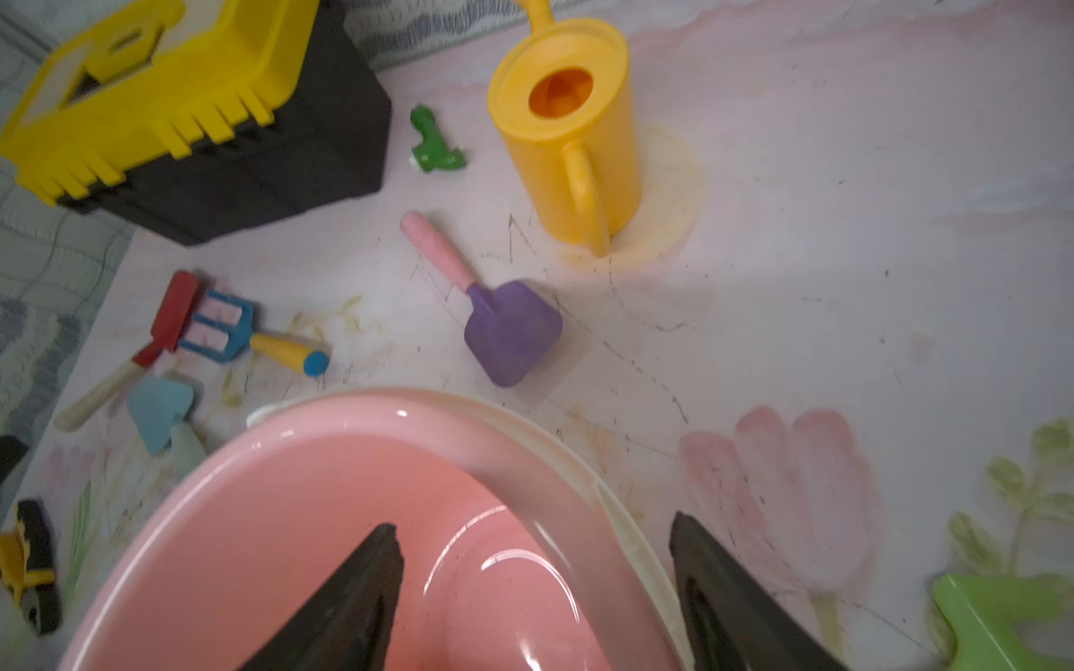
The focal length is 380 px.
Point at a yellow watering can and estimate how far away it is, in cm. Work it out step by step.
Position in the image: (561, 108)
Edge pixels: (501, 133), (633, 121)
Size in the image = √((633 - 501)² + (133 - 121)²) = 133 px
True size ≈ 8.7 cm
Depth = focal length × true size / size in the image = 380 × 8.7 / 133 = 24.9 cm
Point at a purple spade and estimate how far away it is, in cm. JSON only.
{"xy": [512, 327], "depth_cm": 31.4}
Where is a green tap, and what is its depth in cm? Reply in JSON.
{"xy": [430, 152], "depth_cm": 40.6}
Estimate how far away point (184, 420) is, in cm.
41.8
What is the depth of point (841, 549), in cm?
21.4
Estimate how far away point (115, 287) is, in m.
0.566
